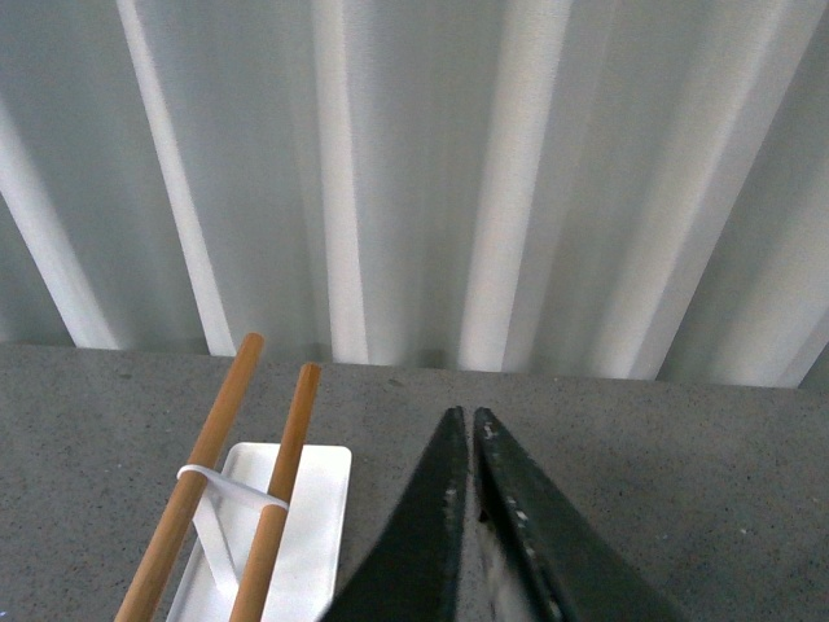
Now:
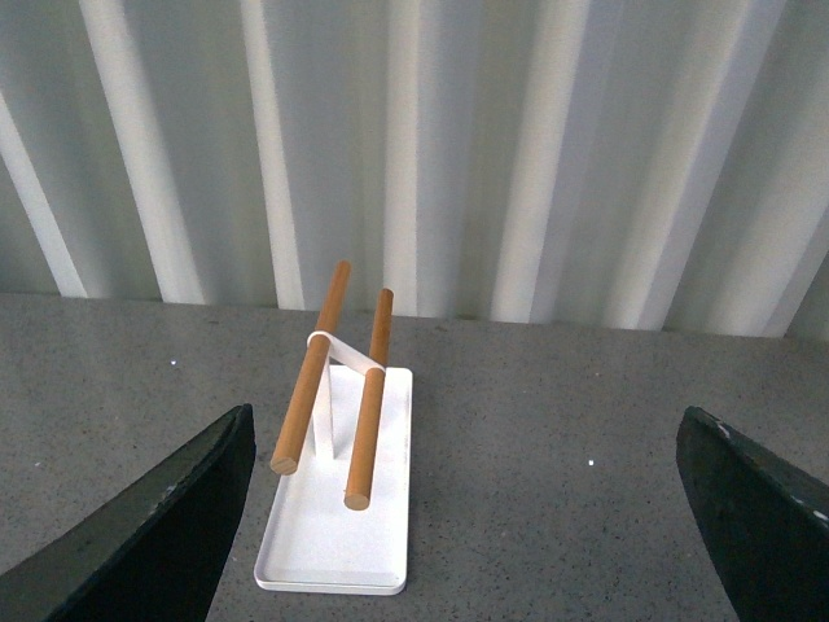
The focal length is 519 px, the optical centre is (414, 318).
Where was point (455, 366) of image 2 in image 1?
[407, 437]
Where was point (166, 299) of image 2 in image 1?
[76, 343]
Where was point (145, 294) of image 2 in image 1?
[53, 335]
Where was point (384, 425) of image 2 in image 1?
[309, 532]
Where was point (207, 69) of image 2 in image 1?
[89, 73]
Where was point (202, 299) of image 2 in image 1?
[115, 344]
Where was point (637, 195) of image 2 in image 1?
[632, 227]
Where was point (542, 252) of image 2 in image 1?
[515, 295]
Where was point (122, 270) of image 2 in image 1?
[23, 307]
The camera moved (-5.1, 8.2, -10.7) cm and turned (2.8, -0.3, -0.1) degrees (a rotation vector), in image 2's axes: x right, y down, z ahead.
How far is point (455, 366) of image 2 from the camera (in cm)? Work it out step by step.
Same point in image 1: (407, 437)
Lens distortion: small
Corrected for the turn = (407, 437) rotated by (-2.8, 0.3, 0.1) degrees = (409, 464)
Parallax in y = 464 - 366 = 98 px
Pixels from centre = 464 - 318 = 146 px
Depth = (focal length * move down - pixels from centre * move ahead) / parallax = (519 * 8.2 - 146 * (-10.7)) / 98 = (4255.8 - (-1562.2)) / 98 = 5818 / 98 = 59.4 cm
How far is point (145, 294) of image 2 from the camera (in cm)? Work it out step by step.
Same point in image 1: (53, 335)
Lens distortion: small
Corrected for the turn = (53, 335) rotated by (-2.8, 0.3, 0.1) degrees = (56, 360)
Parallax in x = 56 - 145 = -89 px
Pixels from centre = 56 - 414 = -358 px
Depth = (focal length * move right - pixels from centre * move ahead) / parallax = (519 * (-5.1) - (-358) * (-10.7)) / (-89) = (-2646.9 - 3830.6) / (-89) = -6477.5 / (-89) = 72.8 cm
